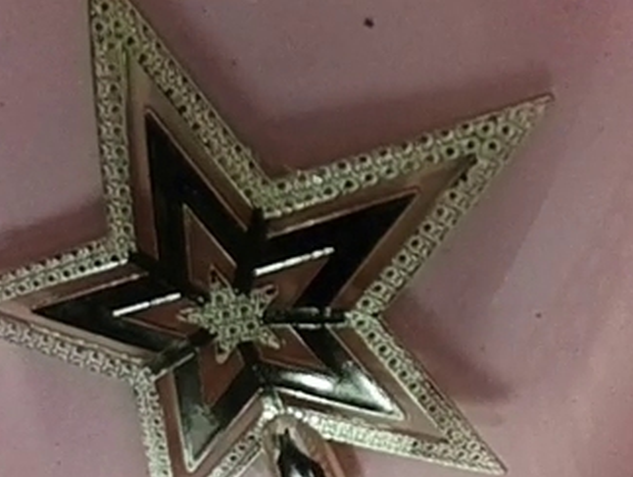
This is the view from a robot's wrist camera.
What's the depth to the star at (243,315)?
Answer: 0.091 m
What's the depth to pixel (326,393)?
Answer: 0.095 m
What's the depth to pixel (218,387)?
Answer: 0.096 m
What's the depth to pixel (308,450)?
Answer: 0.099 m
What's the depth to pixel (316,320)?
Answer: 0.091 m
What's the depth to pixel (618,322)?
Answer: 0.094 m
